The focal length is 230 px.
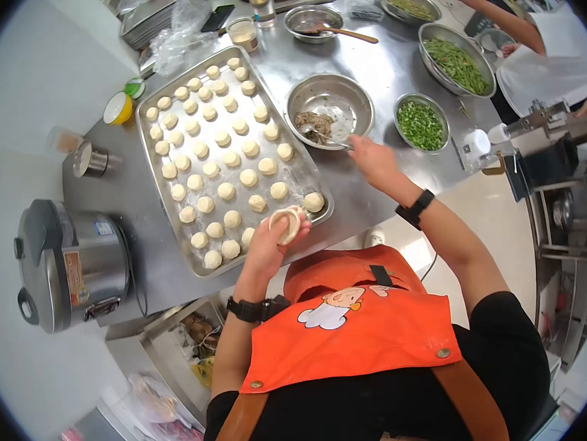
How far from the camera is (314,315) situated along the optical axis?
309mm

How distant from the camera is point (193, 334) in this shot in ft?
3.649

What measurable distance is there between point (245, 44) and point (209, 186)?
0.440 metres

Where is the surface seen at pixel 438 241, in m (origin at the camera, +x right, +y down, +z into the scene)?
(0.242, 0.036, 0.323)

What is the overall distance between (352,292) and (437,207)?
19.8 cm

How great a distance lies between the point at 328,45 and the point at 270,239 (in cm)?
62.5

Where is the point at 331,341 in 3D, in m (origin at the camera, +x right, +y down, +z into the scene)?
(0.044, 0.140, 0.233)

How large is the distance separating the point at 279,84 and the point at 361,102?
23.2 cm

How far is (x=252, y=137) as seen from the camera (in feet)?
1.819

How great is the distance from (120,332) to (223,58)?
3.211ft

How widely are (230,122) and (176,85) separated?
0.245 m

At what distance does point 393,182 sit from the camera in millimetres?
363

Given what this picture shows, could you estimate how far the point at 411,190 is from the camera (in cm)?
35.2

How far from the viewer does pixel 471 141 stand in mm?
468

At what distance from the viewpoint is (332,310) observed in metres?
0.301

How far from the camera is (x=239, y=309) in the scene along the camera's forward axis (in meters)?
0.353

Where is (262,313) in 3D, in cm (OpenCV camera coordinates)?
(-5.3, 15.8, 36.3)

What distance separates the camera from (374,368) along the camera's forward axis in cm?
16.7
